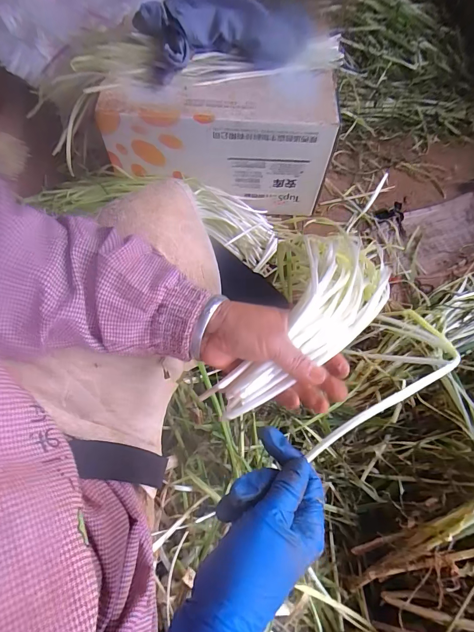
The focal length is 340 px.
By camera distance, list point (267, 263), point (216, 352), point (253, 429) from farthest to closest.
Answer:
1. point (267, 263)
2. point (253, 429)
3. point (216, 352)

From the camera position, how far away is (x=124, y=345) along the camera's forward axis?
275mm

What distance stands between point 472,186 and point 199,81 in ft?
2.297

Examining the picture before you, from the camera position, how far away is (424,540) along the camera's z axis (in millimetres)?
405

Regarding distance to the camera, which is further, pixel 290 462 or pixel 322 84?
pixel 322 84

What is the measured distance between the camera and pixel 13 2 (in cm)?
79.7

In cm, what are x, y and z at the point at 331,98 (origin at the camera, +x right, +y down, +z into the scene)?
(16.9, -38.8, 61.3)

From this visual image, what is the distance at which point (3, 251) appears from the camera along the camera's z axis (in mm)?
240

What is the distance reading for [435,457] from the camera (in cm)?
45.2

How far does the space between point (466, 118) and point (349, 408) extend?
930mm

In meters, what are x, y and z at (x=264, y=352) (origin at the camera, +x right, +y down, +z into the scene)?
(0.021, 0.029, 0.265)

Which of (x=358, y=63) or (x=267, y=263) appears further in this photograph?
(x=358, y=63)

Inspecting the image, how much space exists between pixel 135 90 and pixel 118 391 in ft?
1.891

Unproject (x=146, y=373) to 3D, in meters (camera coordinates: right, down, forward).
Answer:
(-0.091, 0.059, 0.348)

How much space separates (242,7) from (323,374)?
0.699 meters

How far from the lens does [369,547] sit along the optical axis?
17.18 inches

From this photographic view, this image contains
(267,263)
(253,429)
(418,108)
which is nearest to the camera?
(253,429)

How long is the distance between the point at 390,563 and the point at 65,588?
1.298 feet

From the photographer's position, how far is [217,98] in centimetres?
61.9

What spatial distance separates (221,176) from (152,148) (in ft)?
0.477

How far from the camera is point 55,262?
0.819ft

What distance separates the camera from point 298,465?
244mm

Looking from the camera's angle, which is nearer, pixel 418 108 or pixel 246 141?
pixel 246 141
